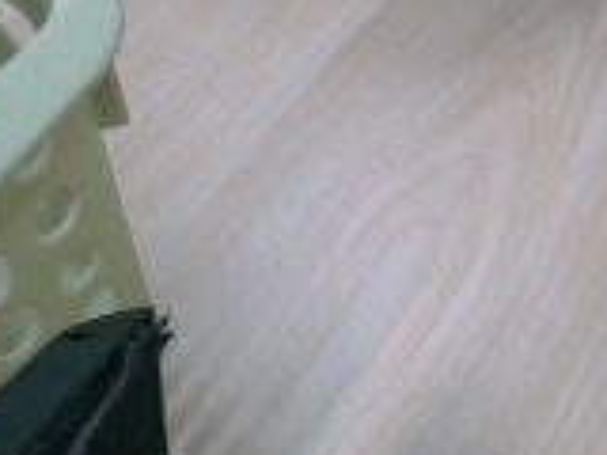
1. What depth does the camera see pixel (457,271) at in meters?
0.183 m.
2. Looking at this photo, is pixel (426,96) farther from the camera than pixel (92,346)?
Yes.
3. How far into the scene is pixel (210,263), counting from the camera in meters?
0.187 m.
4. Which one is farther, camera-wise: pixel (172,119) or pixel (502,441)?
Pixel (172,119).
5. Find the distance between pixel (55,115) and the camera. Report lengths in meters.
0.100 m.
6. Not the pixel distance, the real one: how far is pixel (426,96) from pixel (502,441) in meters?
0.095 m.
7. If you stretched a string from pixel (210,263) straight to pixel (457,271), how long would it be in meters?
0.055 m.
